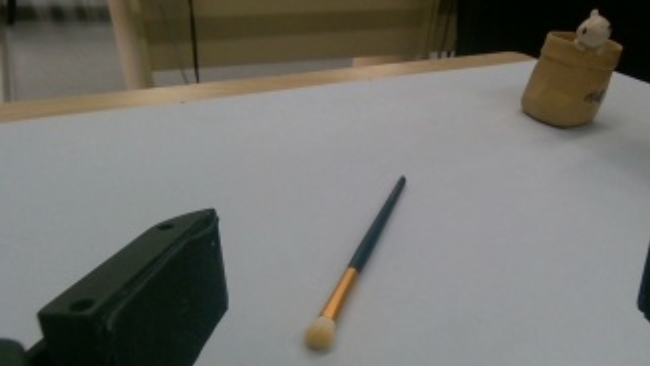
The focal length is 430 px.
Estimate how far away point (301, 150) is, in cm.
32.8
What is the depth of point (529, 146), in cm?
38.6
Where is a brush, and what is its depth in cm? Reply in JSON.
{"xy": [321, 329], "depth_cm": 18.2}
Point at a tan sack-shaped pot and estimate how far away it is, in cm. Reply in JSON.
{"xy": [573, 68], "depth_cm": 40.1}
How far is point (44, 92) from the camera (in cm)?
196.5
